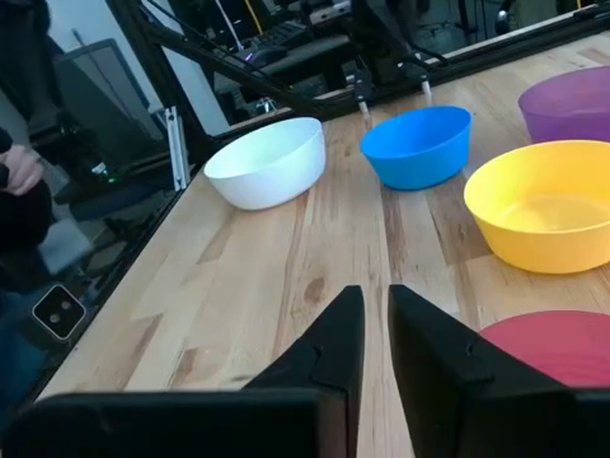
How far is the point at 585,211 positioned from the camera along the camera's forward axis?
0.973 feet

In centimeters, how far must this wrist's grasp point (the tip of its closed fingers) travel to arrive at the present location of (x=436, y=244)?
25.1

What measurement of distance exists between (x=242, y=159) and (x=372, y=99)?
0.26 meters

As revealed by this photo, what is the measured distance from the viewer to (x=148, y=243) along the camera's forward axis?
22.23 inches

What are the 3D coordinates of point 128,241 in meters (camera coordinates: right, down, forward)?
(-0.233, 0.016, 0.576)

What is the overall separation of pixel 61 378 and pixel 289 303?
0.22 metres

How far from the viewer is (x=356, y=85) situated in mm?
709

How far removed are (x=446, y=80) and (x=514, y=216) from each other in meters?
0.42

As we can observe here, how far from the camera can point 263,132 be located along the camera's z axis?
0.63m

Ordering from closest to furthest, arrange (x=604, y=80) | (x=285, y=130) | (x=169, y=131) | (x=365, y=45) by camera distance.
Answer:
(x=604, y=80) < (x=285, y=130) < (x=365, y=45) < (x=169, y=131)

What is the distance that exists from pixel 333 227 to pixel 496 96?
319 mm

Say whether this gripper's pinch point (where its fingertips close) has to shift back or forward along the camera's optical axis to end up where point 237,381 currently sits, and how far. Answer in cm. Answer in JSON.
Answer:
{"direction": "forward", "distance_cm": 19.6}

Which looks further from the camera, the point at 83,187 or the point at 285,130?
the point at 83,187

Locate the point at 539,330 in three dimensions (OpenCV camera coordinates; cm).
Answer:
(11.6, 5.0, 19.4)

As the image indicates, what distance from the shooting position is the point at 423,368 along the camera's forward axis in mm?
74

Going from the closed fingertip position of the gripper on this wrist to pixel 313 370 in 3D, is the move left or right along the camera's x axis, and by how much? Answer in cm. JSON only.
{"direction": "left", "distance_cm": 2.0}

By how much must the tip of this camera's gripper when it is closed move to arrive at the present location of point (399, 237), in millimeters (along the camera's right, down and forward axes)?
(65, -11, 262)

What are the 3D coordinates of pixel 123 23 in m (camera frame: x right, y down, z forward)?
(-0.282, -0.322, 0.674)

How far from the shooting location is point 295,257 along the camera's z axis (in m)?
0.41

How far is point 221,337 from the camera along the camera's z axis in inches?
13.75

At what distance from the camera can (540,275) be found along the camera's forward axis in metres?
0.27

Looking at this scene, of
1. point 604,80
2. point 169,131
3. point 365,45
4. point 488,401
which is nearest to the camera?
point 488,401

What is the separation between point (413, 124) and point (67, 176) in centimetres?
69.1

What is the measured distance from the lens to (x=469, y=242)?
32.7 cm

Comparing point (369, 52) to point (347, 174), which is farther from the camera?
point (369, 52)

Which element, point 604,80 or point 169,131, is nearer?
point 604,80

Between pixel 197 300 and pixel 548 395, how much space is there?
15.54 inches
